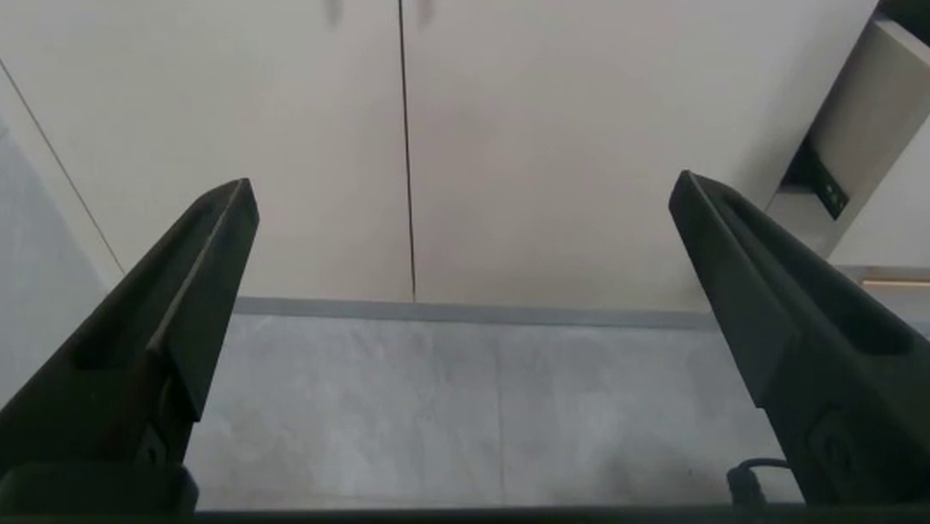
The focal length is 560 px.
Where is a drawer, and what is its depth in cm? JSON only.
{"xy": [889, 161], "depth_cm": 47.2}
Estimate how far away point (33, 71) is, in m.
0.526
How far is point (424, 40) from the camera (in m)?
0.494
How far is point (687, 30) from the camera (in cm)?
48.2
